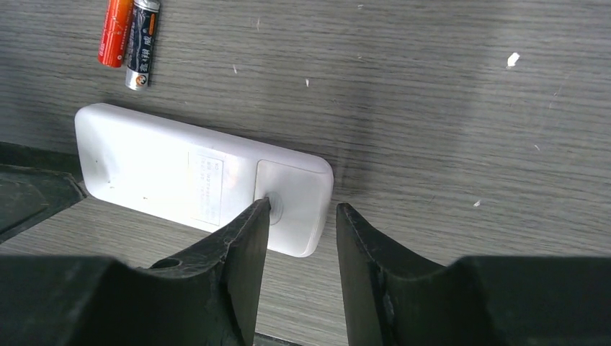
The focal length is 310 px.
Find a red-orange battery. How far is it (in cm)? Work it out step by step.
Location: (117, 21)
Endpoints: (103, 29), (126, 34)
Span in pixels = √((126 − 103)² + (34 − 29)²) = 24 px
Actual span ≈ 1.0 cm
Depth = focal length × actual span ÷ span in pixels = 310 × 1.0 ÷ 24 = 12.9 cm
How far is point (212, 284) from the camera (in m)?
0.061
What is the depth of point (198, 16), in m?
0.138
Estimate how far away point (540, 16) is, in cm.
11.0
